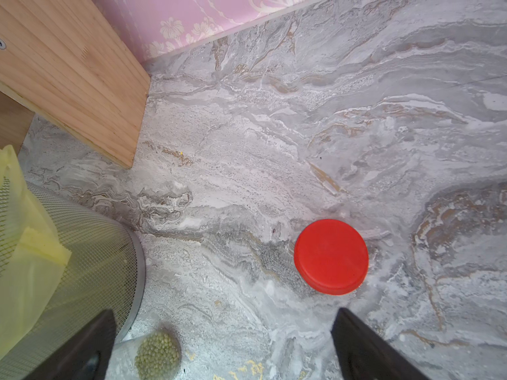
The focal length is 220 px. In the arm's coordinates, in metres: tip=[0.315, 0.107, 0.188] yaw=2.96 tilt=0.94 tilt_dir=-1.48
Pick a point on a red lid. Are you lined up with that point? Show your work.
Red lid: at (331, 256)
Where the gripper would land if it went straight down: (278, 311)
Error right in the picture ≈ 0.060 m
Error up in the picture ≈ 0.048 m
Picture right, in the arm's axes = (cos(yaw), sin(yaw)) = (cos(2.96), sin(2.96)) = (-0.984, 0.181)
Picture up, in the arm's axes = (-sin(yaw), cos(yaw)) = (-0.181, -0.984)
Move = error right × picture right + error up × picture up = 0.060 × (-0.984, 0.181) + 0.048 × (-0.181, -0.984) = (-0.068, -0.036) m
Goal = tip + move = (0.315, 0.107) + (-0.068, -0.036) = (0.247, 0.071) m
Distance to move = √((-0.068)² + (-0.036)²) = 0.077 m
Lined up (within 0.02 m)? 0.077 ≥ 0.02, so no
